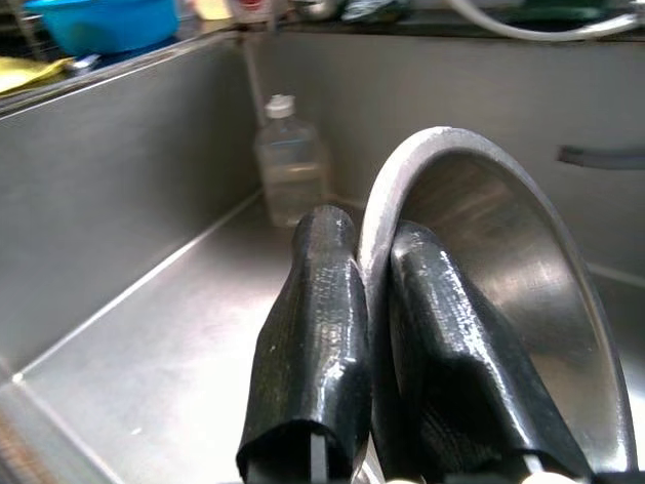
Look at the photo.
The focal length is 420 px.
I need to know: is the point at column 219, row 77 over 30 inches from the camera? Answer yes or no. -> no
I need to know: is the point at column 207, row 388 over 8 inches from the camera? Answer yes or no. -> yes
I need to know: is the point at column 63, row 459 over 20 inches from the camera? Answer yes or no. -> no
